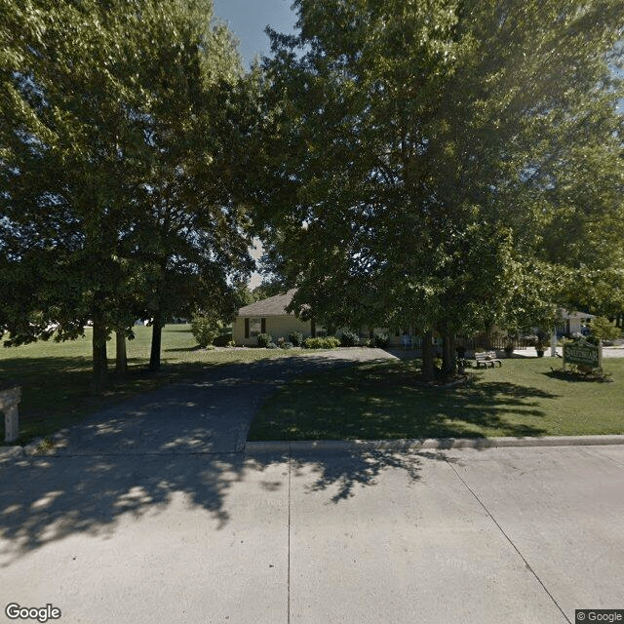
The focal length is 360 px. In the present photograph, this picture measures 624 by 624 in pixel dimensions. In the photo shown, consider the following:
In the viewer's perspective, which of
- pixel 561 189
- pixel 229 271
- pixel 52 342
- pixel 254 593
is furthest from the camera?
pixel 52 342

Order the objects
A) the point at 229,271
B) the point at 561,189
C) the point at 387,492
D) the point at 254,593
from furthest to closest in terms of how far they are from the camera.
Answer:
the point at 229,271 → the point at 561,189 → the point at 387,492 → the point at 254,593

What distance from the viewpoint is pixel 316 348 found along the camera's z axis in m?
25.4

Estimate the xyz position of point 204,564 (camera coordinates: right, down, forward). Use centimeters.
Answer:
(-103, 242, 344)

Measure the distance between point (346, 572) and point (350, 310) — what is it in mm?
6253

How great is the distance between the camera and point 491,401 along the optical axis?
375 inches

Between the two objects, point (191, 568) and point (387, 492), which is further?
point (387, 492)

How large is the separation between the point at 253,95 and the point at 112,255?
6.24 meters

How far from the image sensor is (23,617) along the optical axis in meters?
2.88

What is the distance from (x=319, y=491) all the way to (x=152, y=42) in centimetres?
1025

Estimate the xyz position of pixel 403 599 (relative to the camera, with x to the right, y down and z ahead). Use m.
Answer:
(0.77, 2.41, 3.01)

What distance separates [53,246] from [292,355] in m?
14.3

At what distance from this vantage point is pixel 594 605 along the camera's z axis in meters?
2.94

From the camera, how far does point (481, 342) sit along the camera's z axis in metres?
21.6

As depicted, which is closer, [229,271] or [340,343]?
[229,271]

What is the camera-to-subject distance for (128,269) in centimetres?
821

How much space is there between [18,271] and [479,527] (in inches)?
381

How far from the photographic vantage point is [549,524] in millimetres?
4043

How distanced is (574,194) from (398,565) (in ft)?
30.3

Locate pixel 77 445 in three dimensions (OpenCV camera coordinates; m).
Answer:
(-4.22, 2.39, 6.45)

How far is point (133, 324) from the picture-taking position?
29.3ft

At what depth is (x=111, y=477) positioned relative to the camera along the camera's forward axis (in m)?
5.19

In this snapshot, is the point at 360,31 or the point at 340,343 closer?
the point at 360,31
